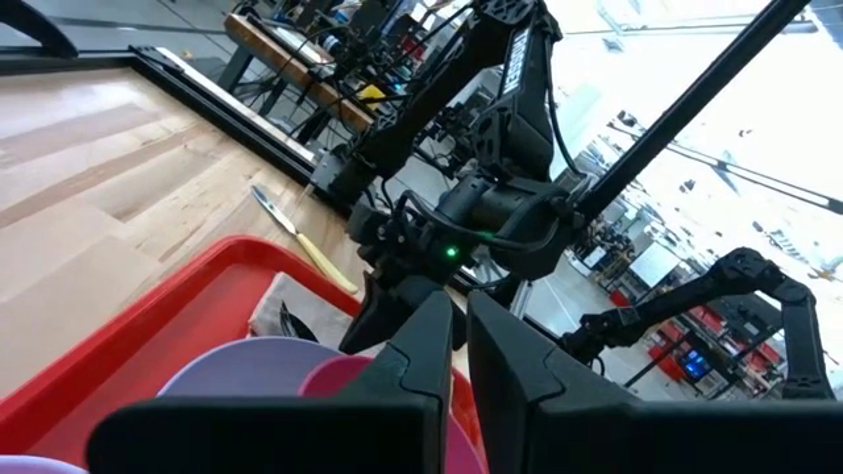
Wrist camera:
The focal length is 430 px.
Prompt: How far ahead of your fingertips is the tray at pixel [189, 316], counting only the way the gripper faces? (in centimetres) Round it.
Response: approximately 20 centimetres

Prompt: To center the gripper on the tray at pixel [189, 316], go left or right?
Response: left

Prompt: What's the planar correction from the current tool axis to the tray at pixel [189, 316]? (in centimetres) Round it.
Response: left: 20 centimetres, down: 12 centimetres

